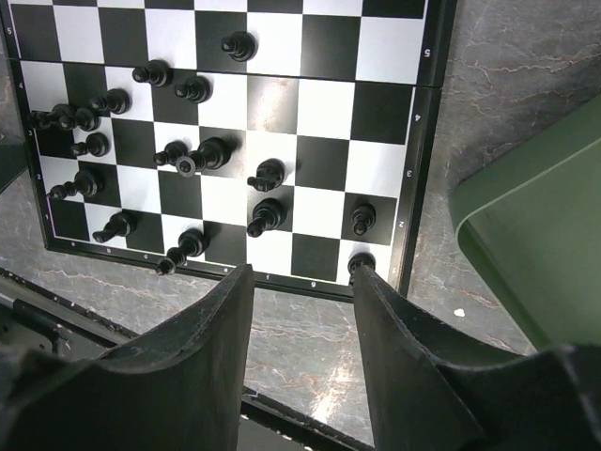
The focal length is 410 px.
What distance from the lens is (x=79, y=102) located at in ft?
0.884

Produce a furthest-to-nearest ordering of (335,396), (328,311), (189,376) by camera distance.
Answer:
(335,396), (328,311), (189,376)

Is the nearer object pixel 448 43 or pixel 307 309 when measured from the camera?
pixel 448 43

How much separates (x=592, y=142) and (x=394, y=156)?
0.095 m

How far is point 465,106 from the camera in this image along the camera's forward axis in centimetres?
22.8

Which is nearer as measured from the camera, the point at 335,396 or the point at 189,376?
the point at 189,376

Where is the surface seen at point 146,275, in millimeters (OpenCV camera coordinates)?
(-125, 41, 331)

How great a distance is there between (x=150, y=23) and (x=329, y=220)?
0.158 m

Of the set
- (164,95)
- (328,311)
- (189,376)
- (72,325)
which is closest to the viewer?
(189,376)

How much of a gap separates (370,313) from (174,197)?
204 millimetres

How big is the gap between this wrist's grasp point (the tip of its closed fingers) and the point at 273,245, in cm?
12.3

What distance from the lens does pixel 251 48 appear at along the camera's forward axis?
0.227 metres

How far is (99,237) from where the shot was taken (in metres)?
0.290

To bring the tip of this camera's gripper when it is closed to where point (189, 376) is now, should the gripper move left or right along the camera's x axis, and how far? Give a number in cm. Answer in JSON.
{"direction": "left", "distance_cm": 2.0}

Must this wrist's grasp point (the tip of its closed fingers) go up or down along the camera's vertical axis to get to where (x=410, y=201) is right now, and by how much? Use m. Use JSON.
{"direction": "up", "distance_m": 0.032}

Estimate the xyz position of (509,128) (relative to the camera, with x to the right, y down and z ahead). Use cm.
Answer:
(11.9, -5.5, 22.7)

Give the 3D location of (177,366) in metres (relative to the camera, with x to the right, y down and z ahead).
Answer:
(-0.019, 0.022, 0.063)

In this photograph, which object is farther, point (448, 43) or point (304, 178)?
point (304, 178)

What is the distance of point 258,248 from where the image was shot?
27.5 centimetres

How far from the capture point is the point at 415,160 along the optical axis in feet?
0.754

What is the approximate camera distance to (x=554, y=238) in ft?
0.791

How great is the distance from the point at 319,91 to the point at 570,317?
0.703 feet

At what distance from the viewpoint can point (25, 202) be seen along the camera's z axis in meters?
0.334

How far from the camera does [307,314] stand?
30.6 centimetres

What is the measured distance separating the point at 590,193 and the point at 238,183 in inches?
8.24

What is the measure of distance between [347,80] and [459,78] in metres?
0.063

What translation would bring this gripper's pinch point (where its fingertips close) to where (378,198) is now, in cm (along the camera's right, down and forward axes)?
(4.6, -3.4, 9.3)
